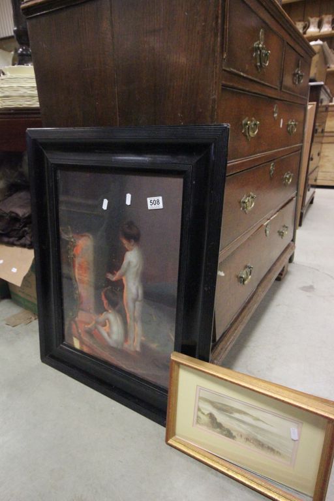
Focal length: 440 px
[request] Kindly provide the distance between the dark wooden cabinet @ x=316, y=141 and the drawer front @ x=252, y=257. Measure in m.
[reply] 1.97 m
